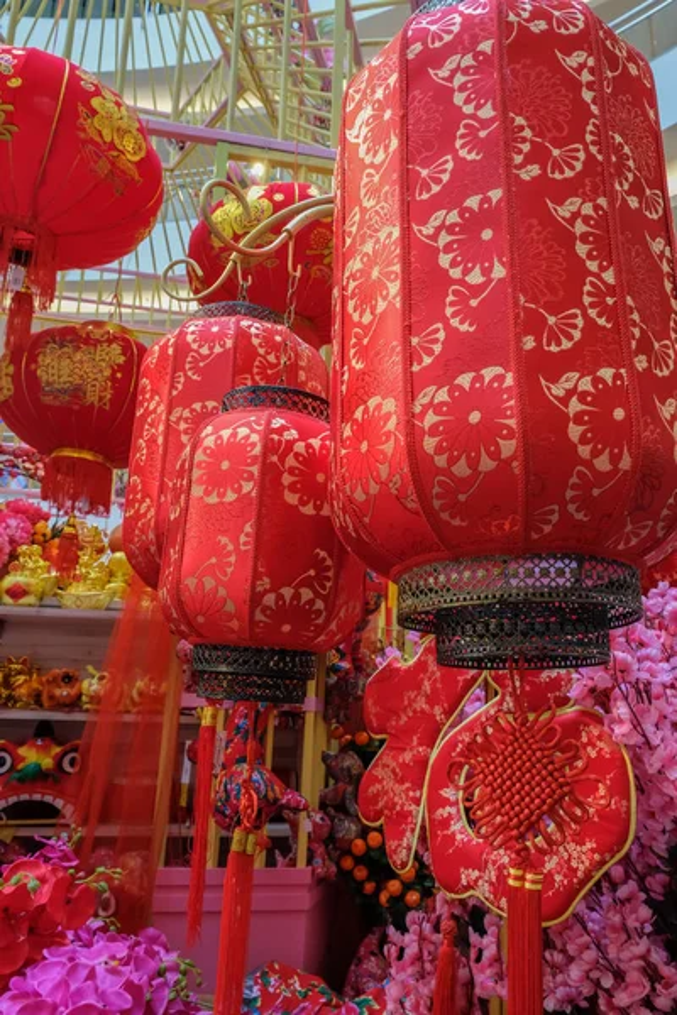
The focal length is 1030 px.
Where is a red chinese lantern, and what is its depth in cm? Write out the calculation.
Position in the image: (195, 401)
Endpoints: (127, 554), (259, 307)
Size in the image = √((259 - 127)² + (554 - 307)²) = 280 px
Actual size ≈ 47.7 cm
Distance from the camera = focal length · actual size / size in the image = 1030 · 47.7 / 280 = 175.5 cm
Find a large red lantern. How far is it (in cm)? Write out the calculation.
Position in the image: (259, 548)
Endpoints: (256, 697), (263, 386)
Size in the image = √((263 - 256)² + (697 - 386)²) = 311 px
Actual size ≈ 43.7 cm
Distance from the camera = focal length · actual size / size in the image = 1030 · 43.7 / 311 = 144.7 cm
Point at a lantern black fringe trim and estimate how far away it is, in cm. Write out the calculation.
Position in the image: (522, 609)
Endpoints: (398, 611), (640, 608)
Size in the image = √((640 - 398)² + (611 - 608)²) = 242 px
Actual size ≈ 26.2 cm
Distance from the camera = focal length · actual size / size in the image = 1030 · 26.2 / 242 = 111.5 cm
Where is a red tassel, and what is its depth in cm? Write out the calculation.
Position in the image: (202, 819)
Endpoints: (190, 944), (209, 706)
Size in the image = √((209 - 190)² + (944 - 706)²) = 239 px
Actual size ≈ 37.5 cm
Distance from the camera = focal length · actual size / size in the image = 1030 · 37.5 / 239 = 161.6 cm
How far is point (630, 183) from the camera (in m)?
1.132
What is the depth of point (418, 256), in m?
1.121
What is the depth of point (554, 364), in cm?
105.7
